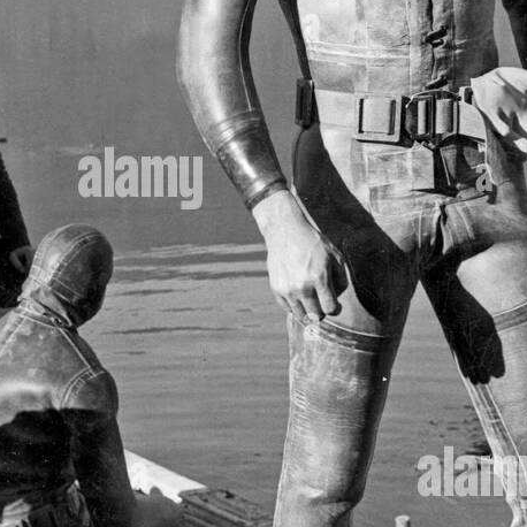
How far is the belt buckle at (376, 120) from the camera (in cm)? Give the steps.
Edges: (379, 96), (379, 144)
True size: about 11.0 cm
Size in pixels = 144 - 96 = 48 px
Focal length: about 2020 px
Distance from the camera = focal length * true size / size in pixels = 2020 * 11.0 / 48 = 462.9 cm
